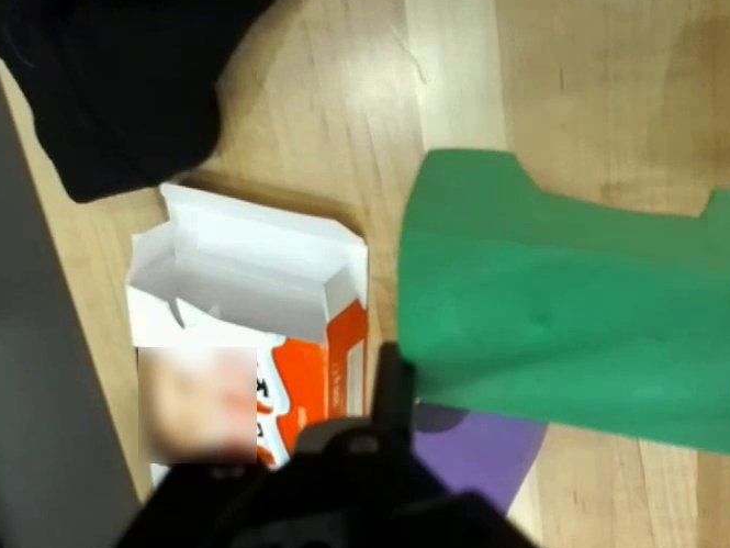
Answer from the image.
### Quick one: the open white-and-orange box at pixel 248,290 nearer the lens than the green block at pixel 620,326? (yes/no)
No

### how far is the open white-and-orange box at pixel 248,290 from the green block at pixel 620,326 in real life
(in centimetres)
16.9 centimetres

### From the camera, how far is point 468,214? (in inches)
5.5 inches

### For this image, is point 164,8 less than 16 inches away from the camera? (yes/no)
Yes

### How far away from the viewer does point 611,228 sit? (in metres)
0.136 metres

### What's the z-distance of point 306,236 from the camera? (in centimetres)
27.2 centimetres

